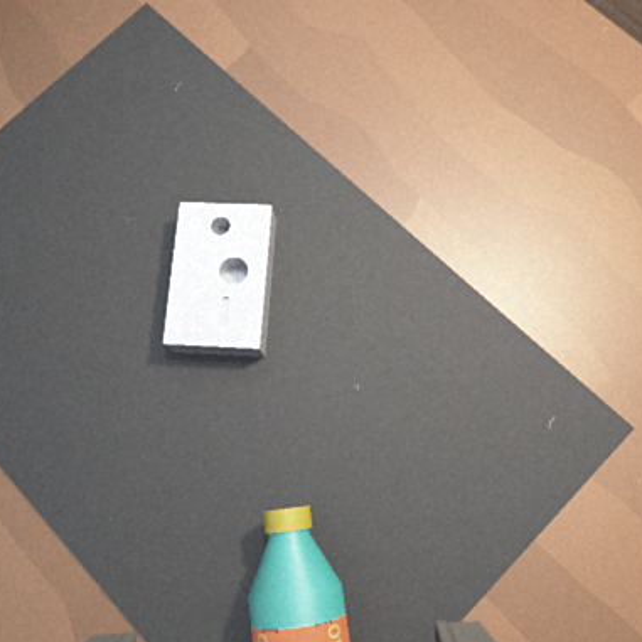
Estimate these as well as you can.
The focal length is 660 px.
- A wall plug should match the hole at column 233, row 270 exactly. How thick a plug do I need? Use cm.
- Approx. 2.1 cm
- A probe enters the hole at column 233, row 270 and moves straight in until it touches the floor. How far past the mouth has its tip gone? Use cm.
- Approx. 2.1 cm
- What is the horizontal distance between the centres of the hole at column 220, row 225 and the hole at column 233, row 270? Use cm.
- Approx. 3.5 cm
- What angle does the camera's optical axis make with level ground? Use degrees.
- Approx. 75 deg
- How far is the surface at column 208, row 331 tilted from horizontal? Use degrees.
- Approx. 0 deg
